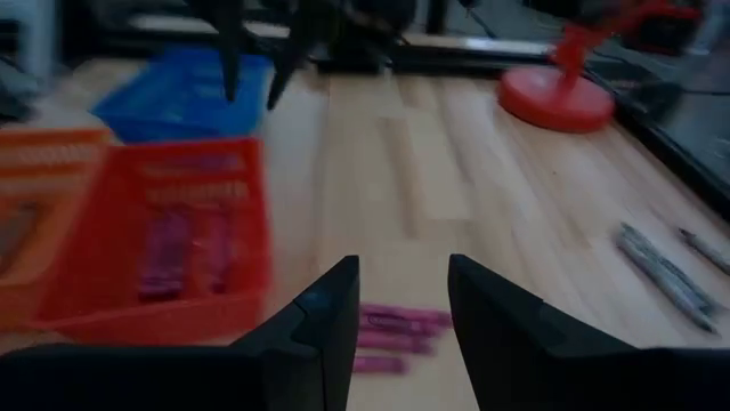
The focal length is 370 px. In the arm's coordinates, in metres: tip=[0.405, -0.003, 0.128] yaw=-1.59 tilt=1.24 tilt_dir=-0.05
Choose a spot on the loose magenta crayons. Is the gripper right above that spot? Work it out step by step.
Loose magenta crayons: at (392, 327)
Where the gripper would land: below the image
Error right in the image: about 0.016 m
Error up in the image: about 0.062 m
Image right, in the arm's axes = (cos(yaw), sin(yaw)) = (cos(-1.59), sin(-1.59)) = (-0.019, -1.000)
Image up, in the arm's axes = (-sin(yaw), cos(yaw)) = (1.000, -0.019)
Move = error right * image right + error up * image up = 0.016 * (-0.019, -1.000) + 0.062 * (1.000, -0.019) = (0.062, -0.017) m
Goal = tip + move = (0.405, -0.003) + (0.062, -0.017) = (0.467, -0.020) m
Distance to move = sqrt(0.062^2 + (-0.017)^2) = 0.064 m
Lined up (within 0.02 m)? 0.064 >= 0.02, so no
